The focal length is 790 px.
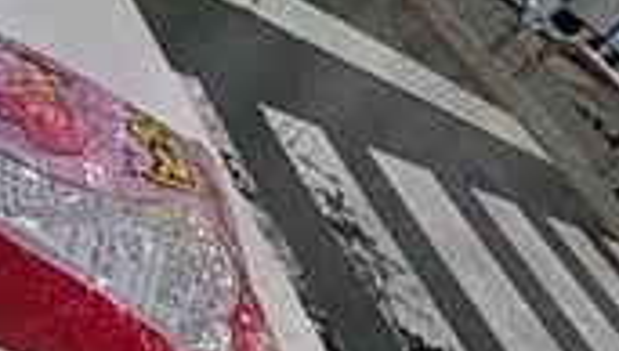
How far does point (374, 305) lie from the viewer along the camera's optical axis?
8.384ft

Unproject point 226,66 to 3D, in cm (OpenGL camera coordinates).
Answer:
(-33.9, 43.1, -313.3)

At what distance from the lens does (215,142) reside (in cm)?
252.9

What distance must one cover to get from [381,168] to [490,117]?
2904mm

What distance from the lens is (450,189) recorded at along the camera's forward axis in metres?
4.091

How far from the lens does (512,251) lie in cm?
403.0

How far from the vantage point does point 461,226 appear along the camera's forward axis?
12.438ft

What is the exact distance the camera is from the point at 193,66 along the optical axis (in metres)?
2.890

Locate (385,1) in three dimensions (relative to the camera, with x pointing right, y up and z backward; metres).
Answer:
(0.578, 1.424, -6.737)

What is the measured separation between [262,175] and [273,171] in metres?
0.075

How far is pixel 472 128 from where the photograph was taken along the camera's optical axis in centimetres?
549.5

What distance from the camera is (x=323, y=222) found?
2734 mm
